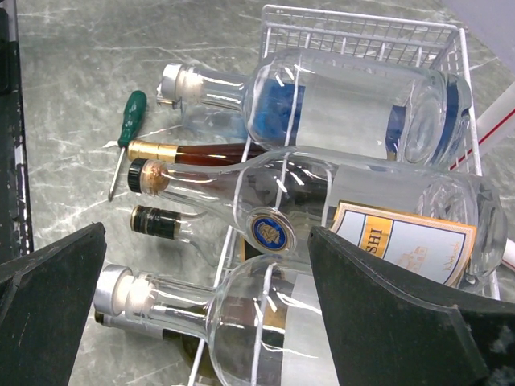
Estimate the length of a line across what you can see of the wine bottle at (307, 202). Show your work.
Actual size: about 25.3 cm
Edge pixels: (129, 170), (505, 239)
Apparent size = sqrt((505 - 129)^2 + (239 - 170)^2) = 382 px
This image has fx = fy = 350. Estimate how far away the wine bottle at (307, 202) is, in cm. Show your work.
Depth = focal length * actual size / apparent size = 350 * 25.3 / 382 = 23.2 cm
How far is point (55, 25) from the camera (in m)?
0.591
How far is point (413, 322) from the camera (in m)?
0.067
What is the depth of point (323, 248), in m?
0.127
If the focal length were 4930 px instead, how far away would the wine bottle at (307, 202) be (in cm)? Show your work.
Depth = focal length * actual size / apparent size = 4930 * 25.3 / 382 = 326.5 cm
